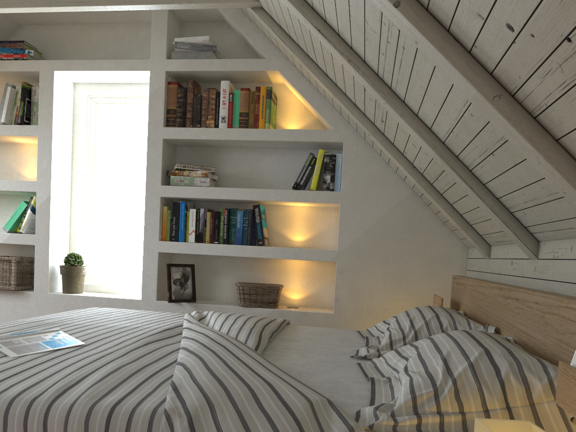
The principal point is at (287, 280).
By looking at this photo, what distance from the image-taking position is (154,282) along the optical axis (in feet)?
9.50

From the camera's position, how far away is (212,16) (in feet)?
9.52

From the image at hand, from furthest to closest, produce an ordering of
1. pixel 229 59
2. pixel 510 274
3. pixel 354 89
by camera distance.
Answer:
pixel 229 59, pixel 354 89, pixel 510 274

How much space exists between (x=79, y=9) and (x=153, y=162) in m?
0.82

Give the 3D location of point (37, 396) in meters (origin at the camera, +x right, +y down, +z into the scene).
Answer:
(-0.51, 0.24, 1.02)

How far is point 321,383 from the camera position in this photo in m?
1.27

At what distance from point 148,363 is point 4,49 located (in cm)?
266

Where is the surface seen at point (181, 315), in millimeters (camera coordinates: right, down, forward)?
(-492, 165, 2294)

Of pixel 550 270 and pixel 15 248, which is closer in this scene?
pixel 550 270

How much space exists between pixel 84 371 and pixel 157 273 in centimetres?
177

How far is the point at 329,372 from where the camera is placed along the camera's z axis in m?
1.39

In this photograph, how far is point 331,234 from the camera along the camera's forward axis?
2.93m

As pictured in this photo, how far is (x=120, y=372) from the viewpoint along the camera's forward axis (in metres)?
1.18

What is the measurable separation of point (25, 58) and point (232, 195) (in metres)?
1.51

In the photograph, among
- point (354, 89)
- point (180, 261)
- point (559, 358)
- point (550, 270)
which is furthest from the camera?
point (180, 261)

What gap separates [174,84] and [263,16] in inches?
32.4

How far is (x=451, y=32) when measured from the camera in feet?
3.24

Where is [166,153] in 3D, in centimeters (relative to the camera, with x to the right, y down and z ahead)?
(-71, -75, 291)

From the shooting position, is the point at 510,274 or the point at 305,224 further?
the point at 305,224

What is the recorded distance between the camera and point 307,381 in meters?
1.28

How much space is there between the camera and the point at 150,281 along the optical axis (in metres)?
2.90

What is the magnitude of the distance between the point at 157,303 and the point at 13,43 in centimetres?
179

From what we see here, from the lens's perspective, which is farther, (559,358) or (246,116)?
(246,116)
